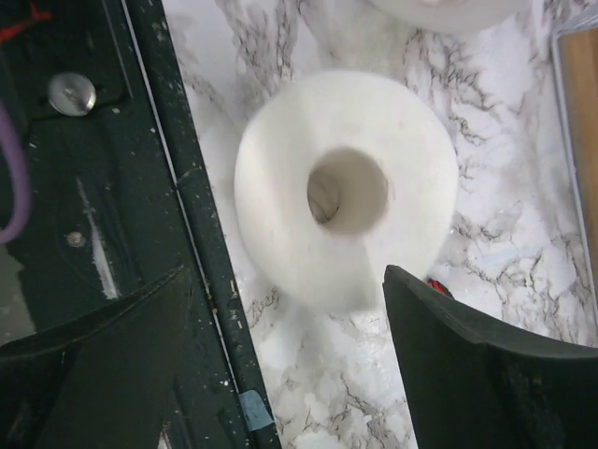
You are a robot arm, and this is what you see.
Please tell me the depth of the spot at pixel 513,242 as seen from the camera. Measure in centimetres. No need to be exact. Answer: around 30 centimetres
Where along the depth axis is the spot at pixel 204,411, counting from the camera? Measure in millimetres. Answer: around 281 millimetres
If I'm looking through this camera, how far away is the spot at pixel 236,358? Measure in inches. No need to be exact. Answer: around 11 inches
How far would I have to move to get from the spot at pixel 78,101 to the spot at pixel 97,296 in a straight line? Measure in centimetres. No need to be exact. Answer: around 14 centimetres
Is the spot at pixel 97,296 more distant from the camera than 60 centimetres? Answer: nope
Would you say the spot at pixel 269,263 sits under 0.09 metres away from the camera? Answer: nope
